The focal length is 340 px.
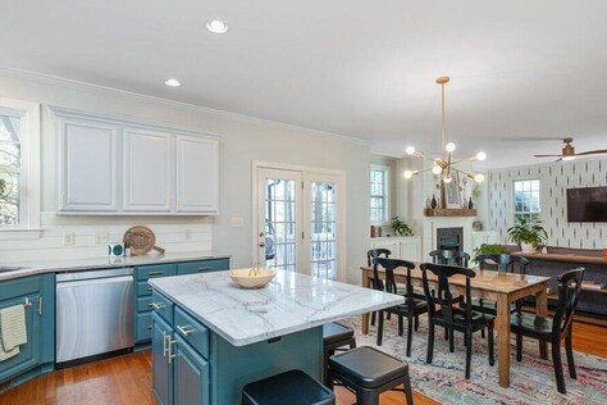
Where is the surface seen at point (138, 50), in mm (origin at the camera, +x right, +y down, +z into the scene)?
(-1314, -1204, 2757)

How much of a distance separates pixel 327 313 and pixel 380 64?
2.35 metres

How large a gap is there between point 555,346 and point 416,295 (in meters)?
1.34

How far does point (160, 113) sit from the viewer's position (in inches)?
155

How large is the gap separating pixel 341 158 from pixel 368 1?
3380 millimetres

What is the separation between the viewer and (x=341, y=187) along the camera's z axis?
5.43 metres

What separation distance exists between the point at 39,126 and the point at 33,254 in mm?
1201

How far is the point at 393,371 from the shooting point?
1.54 metres

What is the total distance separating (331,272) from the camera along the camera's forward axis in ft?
17.3

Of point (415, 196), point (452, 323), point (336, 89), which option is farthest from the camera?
point (415, 196)

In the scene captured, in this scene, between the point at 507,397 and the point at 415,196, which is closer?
the point at 507,397

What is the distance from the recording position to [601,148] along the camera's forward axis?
6.52 m

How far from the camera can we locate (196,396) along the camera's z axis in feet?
5.10

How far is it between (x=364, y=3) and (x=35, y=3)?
2.04 m

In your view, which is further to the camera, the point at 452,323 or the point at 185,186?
the point at 185,186

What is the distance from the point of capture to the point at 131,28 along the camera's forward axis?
8.04 feet

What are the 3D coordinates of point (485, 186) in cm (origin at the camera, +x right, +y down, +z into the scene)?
(483, -41, 911)

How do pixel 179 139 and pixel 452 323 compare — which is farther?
pixel 179 139

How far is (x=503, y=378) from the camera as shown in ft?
8.59

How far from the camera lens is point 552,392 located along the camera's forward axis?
2536mm

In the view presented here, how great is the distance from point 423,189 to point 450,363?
4.52 m

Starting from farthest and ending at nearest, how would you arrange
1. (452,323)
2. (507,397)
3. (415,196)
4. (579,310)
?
(415,196), (579,310), (452,323), (507,397)

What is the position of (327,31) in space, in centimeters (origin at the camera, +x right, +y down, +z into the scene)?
(17, -122, 250)
